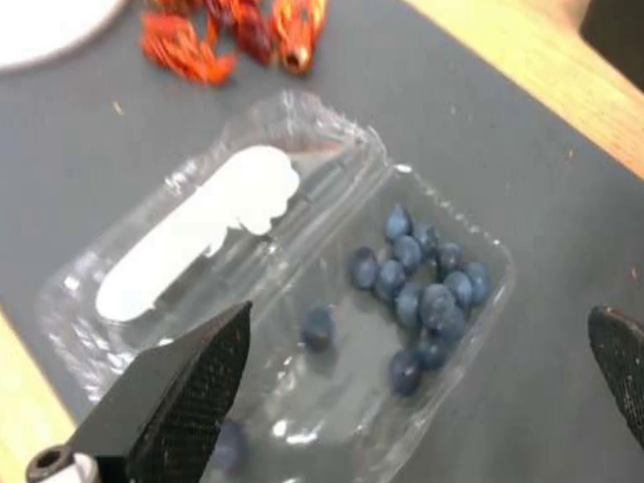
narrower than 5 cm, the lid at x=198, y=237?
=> No.
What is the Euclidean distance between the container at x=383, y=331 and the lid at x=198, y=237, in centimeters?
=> Approximately 12 cm.
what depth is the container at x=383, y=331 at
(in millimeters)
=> Approximately 255 mm.
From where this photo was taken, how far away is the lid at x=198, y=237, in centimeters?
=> Approximately 23 cm.
